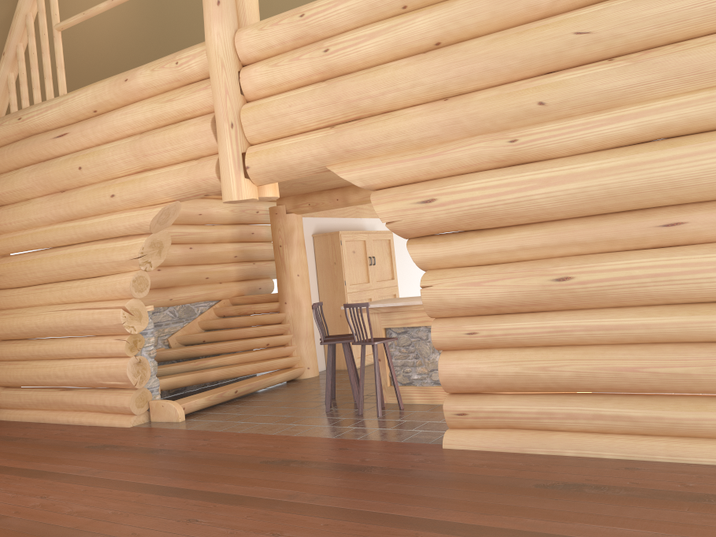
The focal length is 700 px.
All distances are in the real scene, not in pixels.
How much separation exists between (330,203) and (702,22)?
22.2 ft

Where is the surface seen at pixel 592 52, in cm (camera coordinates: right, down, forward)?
(189, -174, 562)

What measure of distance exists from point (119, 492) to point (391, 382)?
3.76 m

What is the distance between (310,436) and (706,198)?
14.5 feet

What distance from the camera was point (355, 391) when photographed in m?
8.61

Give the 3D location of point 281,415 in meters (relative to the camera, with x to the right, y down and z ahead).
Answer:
(-0.95, 1.82, 8.68)

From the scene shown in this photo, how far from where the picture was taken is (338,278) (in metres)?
12.1

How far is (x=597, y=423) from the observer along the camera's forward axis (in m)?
5.68

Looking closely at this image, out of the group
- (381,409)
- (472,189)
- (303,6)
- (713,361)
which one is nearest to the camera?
(713,361)

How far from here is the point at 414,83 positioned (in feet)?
21.2

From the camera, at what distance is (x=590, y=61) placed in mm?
5701

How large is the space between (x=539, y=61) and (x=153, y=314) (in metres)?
7.39

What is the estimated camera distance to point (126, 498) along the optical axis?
582 cm

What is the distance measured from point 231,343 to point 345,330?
6.67 ft

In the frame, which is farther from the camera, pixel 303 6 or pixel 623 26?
pixel 303 6

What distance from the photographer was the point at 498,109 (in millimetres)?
5999

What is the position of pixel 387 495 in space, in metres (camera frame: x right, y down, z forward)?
(0.22, 1.69, 5.21)

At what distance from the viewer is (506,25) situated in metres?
6.11

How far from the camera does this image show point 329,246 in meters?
12.2

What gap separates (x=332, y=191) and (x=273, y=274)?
2.83m

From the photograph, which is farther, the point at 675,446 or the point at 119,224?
the point at 119,224

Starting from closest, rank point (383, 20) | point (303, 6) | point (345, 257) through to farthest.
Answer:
point (383, 20) → point (303, 6) → point (345, 257)

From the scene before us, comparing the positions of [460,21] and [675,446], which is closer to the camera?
[675,446]
